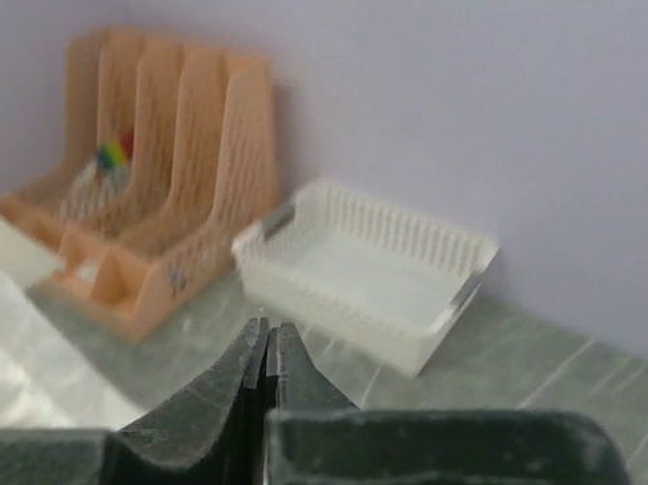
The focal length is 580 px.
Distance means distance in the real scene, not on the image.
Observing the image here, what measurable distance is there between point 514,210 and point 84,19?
0.700 metres

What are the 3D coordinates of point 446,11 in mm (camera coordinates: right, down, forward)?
(136, -258, 659)

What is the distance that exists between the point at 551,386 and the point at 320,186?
42.1cm

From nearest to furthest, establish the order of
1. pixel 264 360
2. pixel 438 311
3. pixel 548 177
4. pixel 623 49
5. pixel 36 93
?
pixel 264 360 → pixel 623 49 → pixel 548 177 → pixel 438 311 → pixel 36 93

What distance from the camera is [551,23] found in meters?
0.605

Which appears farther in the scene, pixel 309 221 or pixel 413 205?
pixel 309 221

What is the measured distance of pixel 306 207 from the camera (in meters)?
0.878

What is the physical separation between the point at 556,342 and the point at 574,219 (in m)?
0.160

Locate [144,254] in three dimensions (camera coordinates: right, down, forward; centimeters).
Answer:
(-25.7, 1.8, 81.1)

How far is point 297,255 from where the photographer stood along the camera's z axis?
2.850ft

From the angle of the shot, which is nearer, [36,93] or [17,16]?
[17,16]

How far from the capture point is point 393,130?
774 mm

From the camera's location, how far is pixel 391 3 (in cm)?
68.9

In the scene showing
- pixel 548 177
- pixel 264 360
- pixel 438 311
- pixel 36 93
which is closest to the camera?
pixel 264 360

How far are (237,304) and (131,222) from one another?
231 millimetres

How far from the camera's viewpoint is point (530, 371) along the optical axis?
2.291 feet

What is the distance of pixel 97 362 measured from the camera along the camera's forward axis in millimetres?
706

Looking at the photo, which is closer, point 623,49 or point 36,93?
point 623,49

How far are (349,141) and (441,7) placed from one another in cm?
22.5

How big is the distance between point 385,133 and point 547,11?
0.814 ft

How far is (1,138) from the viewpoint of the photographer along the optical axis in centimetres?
83.4

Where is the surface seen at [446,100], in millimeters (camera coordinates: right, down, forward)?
(146, -171, 710)

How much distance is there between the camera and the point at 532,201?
27.94 inches
